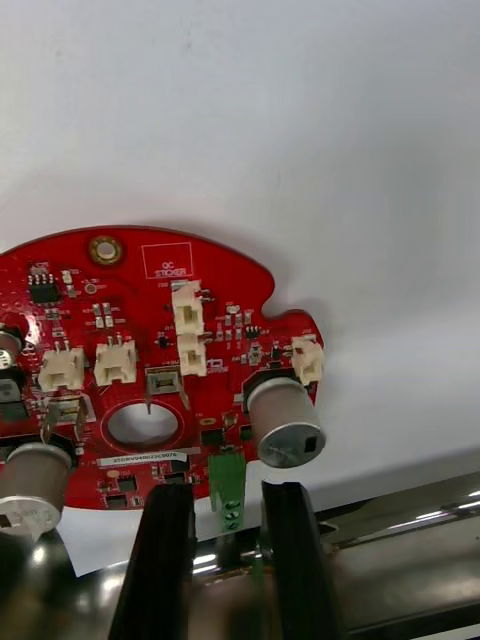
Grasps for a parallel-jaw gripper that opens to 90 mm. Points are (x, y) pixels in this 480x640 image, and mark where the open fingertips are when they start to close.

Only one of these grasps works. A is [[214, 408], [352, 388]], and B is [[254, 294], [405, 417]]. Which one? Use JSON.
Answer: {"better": "A", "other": "slips"}

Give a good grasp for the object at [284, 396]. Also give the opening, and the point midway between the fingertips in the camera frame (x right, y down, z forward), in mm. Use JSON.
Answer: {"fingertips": [[242, 357], [335, 429]], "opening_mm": 37, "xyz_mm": [15, 21, 95]}

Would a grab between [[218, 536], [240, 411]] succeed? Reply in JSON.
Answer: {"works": false, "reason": "blocked"}

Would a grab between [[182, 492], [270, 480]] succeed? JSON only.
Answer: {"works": true}

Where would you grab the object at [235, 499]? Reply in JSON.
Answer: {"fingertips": [[169, 486], [278, 479]]}

